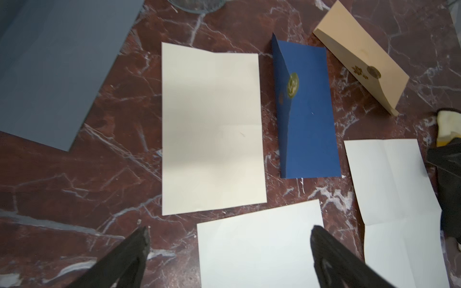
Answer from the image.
Find the true width of the paper @ column 213, row 176.
Options: 14.2 cm | 3.3 cm | 6.8 cm | 1.6 cm
Answer: 14.2 cm
How long is the navy envelope @ column 308, row 146 please?
Options: 14.0 cm | 21.9 cm
Answer: 21.9 cm
Can u tell how long the paper @ column 213, row 176 is
Options: 14.7 cm | 30.2 cm | 21.0 cm | 43.4 cm
Answer: 21.0 cm
